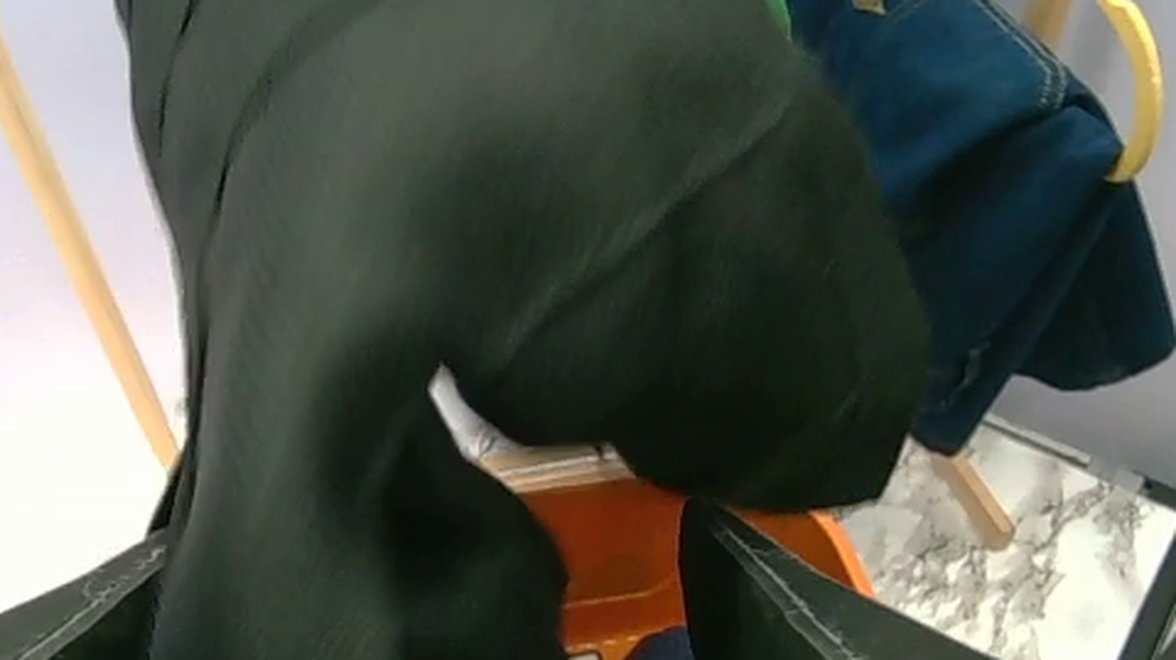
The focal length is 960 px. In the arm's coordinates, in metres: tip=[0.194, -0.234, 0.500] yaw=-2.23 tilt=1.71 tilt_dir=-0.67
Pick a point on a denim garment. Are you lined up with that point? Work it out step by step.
Denim garment: at (993, 148)
Going straight down, the gripper lands at: (453, 520)
Offset right in the image ≈ 0.245 m
Offset up in the image ≈ 0.334 m
Image right, in the arm's axes = (cos(yaw), sin(yaw)) = (cos(-2.23), sin(-2.23)) = (-0.612, -0.790)
Image up, in the arm's axes = (-sin(yaw), cos(yaw)) = (0.790, -0.612)
Move = offset right × image right + offset up × image up = 0.245 × (-0.612, -0.790) + 0.334 × (0.790, -0.612) = (0.114, -0.398) m
Target = tip + move = (0.194, -0.234) + (0.114, -0.398) = (0.308, -0.632) m
Length of the move = √(0.114² + (-0.398)²) = 0.414 m
Lined up (within 0.02 m)? 0.414 ≥ 0.02, so no
